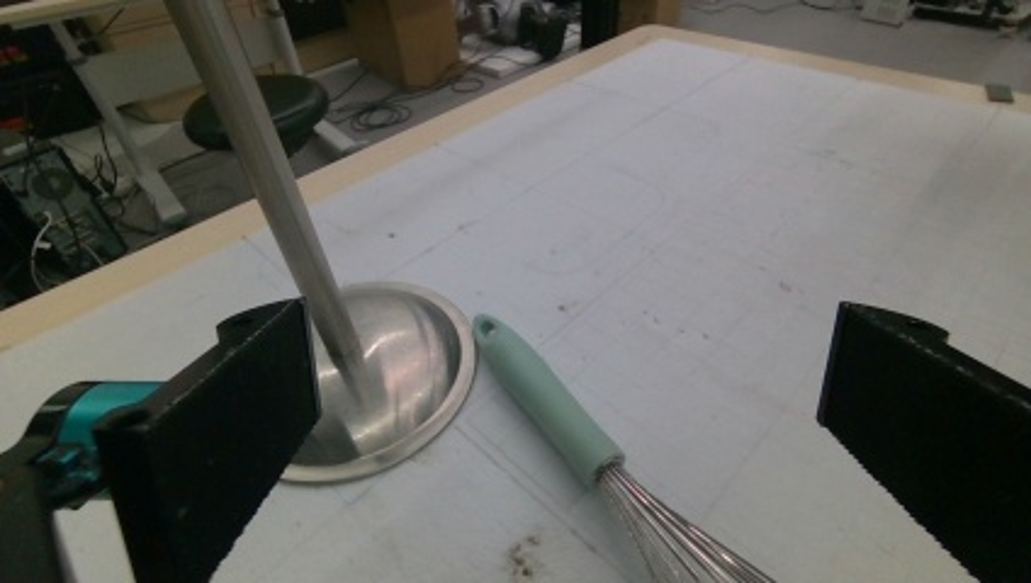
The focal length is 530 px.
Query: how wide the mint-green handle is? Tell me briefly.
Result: roughly 23 mm
